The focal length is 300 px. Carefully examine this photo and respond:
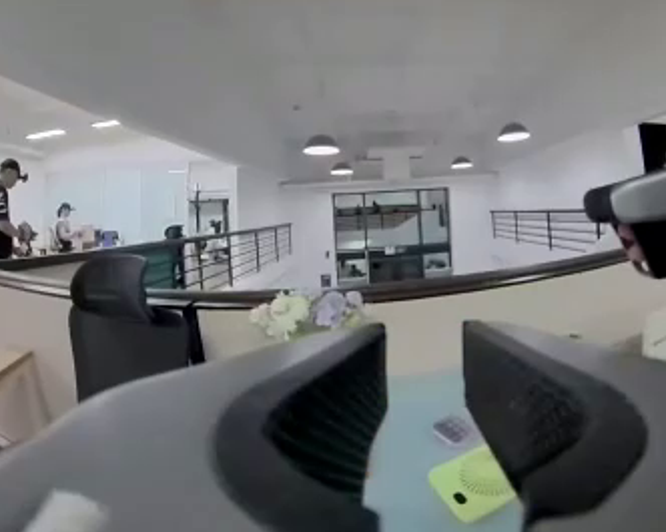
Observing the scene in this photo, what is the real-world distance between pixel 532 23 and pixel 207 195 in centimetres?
558.6

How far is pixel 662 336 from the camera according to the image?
0.667 metres

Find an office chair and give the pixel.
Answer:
[125, 318]

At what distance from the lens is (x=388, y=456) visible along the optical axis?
61.7 cm

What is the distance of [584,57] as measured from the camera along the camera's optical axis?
2502mm

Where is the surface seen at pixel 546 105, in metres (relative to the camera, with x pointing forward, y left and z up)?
(3.691, -3.533, 2.570)

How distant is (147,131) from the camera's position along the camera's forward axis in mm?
2805

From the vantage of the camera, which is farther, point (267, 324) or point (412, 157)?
point (412, 157)

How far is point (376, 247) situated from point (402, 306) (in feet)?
21.619

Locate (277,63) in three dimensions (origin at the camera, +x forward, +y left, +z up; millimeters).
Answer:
(3526, 884, 2632)

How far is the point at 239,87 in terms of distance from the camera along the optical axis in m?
3.762

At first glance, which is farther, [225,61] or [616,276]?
[225,61]

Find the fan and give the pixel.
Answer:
[470,484]

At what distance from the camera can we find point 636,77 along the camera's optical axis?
1.884m

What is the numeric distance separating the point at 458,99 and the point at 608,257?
4.642 metres

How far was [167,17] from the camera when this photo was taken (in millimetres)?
2200

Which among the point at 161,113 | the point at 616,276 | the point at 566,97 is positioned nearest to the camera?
the point at 616,276

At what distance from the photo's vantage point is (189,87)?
297.8 centimetres

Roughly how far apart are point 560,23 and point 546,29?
199mm
